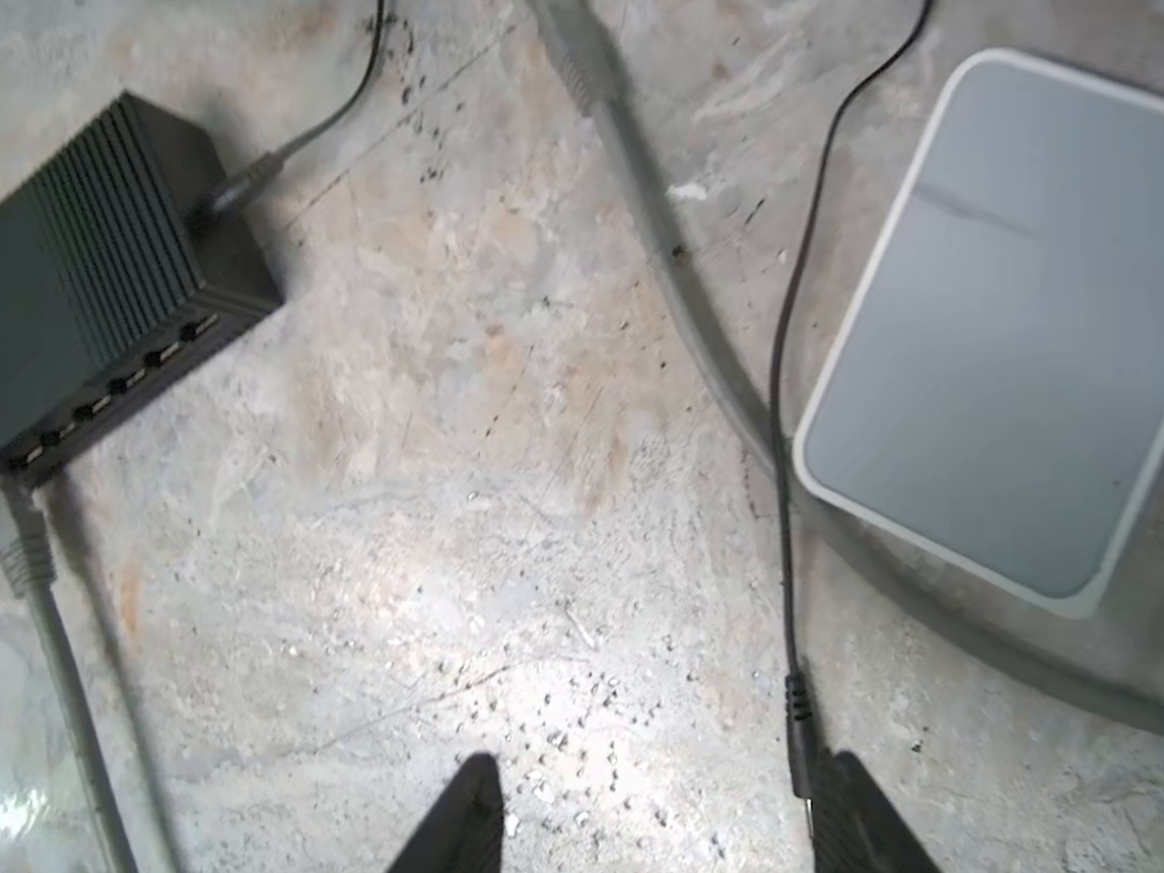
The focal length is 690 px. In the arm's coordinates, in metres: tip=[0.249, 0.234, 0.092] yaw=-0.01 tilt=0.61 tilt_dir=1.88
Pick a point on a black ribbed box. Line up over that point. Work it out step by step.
Black ribbed box: at (81, 299)
Where the gripper would land: (720, 642)
Offset right in the picture ~ -0.183 m
Offset up in the picture ~ 0.088 m
Picture right, in the arm's axes = (cos(yaw), sin(yaw)) = (cos(-0.01), sin(-0.01)) = (1.000, -0.010)
Picture up, in the arm's axes = (-sin(yaw), cos(yaw)) = (0.010, 1.000)
Move = offset right * picture right + offset up * picture up = -0.183 * (1.000, -0.010) + 0.088 * (0.010, 1.000) = (-0.182, 0.090) m
Goal = tip + move = (0.249, 0.234) + (-0.182, 0.090) = (0.067, 0.324) m
Length of the move = sqrt((-0.182)**2 + 0.090**2) = 0.203 m
Lined up already (within 0.02 m)? 0.203 >= 0.02, so no
